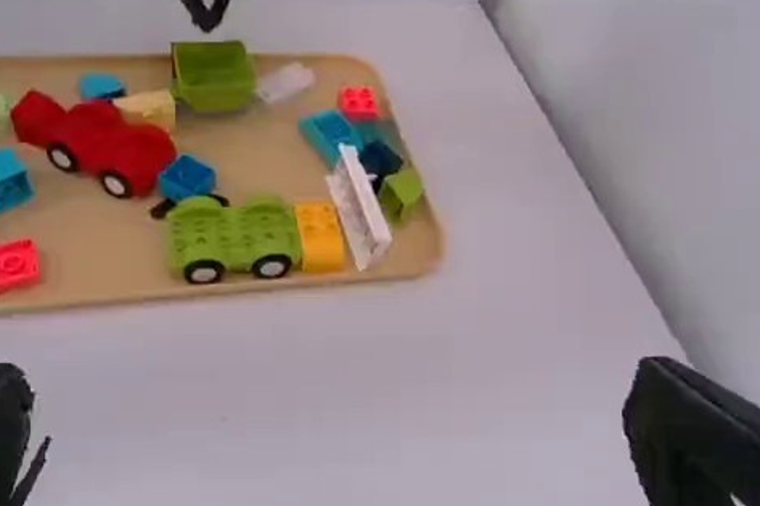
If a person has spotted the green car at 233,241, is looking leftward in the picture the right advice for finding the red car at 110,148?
yes

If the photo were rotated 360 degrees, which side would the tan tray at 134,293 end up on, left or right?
left

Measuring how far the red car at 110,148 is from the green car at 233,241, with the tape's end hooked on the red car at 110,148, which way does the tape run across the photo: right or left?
right

